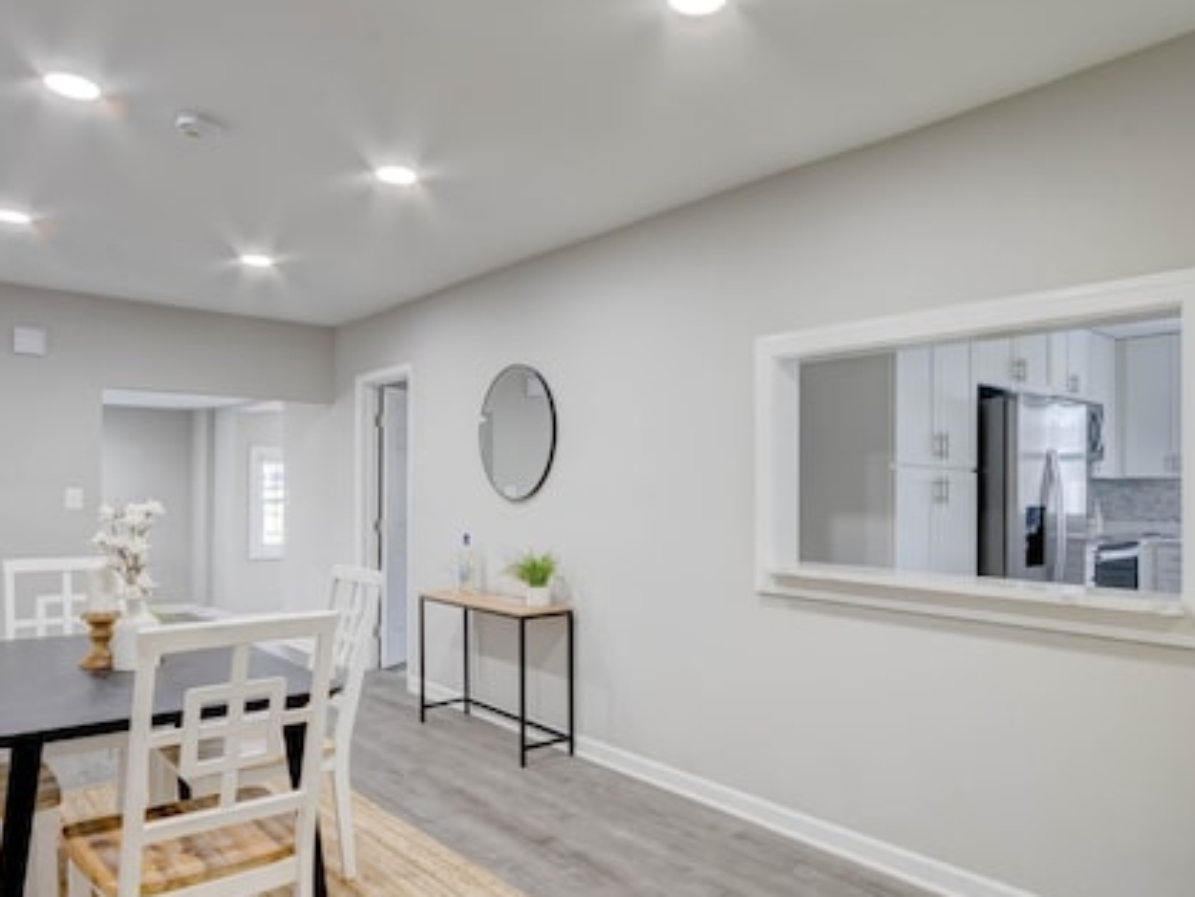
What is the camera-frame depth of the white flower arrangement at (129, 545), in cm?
263.3
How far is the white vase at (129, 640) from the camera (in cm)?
256.2
